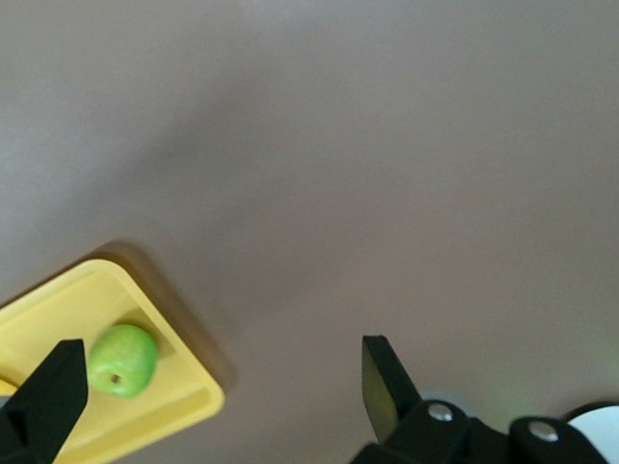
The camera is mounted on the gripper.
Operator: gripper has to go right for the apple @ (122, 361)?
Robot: no
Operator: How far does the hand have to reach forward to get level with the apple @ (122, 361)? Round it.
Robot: Close to 35 cm.
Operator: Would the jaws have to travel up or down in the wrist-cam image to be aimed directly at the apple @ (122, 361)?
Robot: Direction: down.
